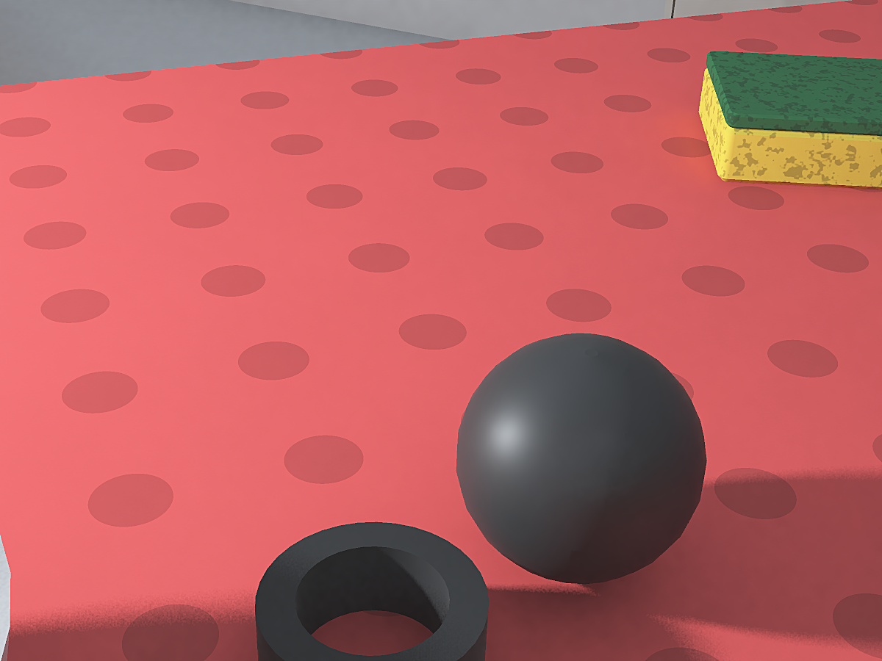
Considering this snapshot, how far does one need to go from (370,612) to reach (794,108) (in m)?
0.287

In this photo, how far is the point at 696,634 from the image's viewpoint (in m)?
0.281

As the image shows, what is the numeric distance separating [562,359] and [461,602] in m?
0.056

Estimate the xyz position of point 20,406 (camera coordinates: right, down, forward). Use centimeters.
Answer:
(-11.6, 2.1, 34.7)

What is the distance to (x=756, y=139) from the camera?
475mm

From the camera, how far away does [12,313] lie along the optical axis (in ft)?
1.273

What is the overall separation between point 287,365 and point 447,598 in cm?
12.3

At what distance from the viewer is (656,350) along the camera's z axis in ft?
1.251

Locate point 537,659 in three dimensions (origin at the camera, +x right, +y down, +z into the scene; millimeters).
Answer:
(21, 72, 273)

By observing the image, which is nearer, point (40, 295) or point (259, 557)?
point (259, 557)

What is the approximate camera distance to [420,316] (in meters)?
0.394

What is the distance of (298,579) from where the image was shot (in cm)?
26.4

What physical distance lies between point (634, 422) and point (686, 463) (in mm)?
16

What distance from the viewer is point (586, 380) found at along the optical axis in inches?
10.49

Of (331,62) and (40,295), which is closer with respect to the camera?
(40,295)

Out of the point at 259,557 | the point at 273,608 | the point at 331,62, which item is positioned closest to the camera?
the point at 273,608

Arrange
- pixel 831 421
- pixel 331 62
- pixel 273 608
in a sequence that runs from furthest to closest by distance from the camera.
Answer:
1. pixel 331 62
2. pixel 831 421
3. pixel 273 608

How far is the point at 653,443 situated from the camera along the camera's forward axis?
263mm

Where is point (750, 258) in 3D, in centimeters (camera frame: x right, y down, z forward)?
(10.7, -2.5, 43.4)

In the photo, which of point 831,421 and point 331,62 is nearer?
point 831,421

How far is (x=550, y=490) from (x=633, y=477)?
0.018 metres

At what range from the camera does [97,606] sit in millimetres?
283
